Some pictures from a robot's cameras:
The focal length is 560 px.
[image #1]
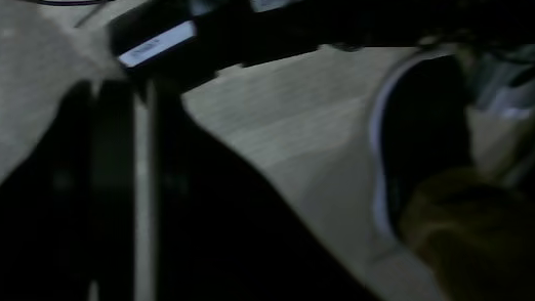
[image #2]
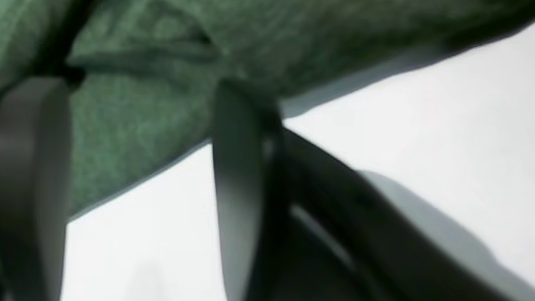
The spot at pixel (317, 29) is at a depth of 167 millimetres.
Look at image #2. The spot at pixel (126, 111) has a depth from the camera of 211 millimetres.
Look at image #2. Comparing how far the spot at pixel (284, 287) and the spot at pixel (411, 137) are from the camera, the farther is the spot at pixel (411, 137).
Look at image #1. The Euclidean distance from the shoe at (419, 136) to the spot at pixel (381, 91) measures 79 millimetres.
